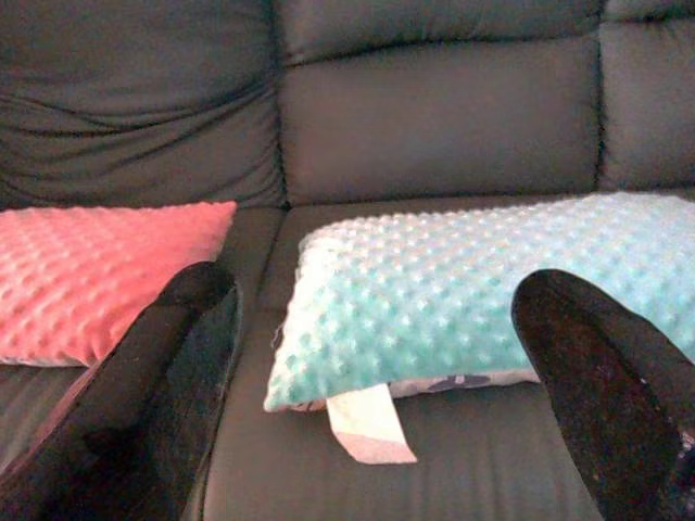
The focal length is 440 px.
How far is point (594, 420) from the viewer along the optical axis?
0.072 metres

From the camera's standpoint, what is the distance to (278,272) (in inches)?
22.38

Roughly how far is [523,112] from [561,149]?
8.6 centimetres

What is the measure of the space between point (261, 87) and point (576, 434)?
2.474 feet

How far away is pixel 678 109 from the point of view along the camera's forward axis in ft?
2.192

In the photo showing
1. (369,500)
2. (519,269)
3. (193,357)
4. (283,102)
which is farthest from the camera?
(283,102)

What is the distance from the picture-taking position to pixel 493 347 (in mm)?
324

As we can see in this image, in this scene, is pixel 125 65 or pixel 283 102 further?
pixel 283 102

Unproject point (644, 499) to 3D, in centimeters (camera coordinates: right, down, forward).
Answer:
(4.2, 3.4, 6.2)

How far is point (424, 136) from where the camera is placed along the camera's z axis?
68.7 centimetres

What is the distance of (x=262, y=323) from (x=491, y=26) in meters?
0.581

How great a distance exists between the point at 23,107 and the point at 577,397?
84.3 centimetres

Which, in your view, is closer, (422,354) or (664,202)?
(422,354)

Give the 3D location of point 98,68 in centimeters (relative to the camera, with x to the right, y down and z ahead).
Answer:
(-37.9, -28.8, 64.7)

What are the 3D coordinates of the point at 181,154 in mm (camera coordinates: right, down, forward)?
(-272, -171, 698)

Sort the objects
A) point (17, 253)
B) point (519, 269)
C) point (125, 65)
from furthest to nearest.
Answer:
1. point (125, 65)
2. point (17, 253)
3. point (519, 269)

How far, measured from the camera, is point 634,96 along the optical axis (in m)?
0.684

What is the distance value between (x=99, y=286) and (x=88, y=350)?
5.6cm

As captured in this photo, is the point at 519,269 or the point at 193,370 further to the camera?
the point at 519,269

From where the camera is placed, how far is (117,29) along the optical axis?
2.069 ft

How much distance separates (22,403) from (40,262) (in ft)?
0.413

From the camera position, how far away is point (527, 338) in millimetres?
96

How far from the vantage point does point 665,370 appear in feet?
0.206
